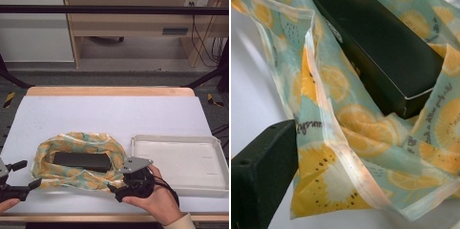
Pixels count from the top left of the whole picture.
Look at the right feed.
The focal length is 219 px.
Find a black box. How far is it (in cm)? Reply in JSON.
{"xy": [381, 52], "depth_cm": 16.6}
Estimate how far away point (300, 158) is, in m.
0.096
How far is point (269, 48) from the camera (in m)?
0.187
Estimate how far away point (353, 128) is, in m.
0.159
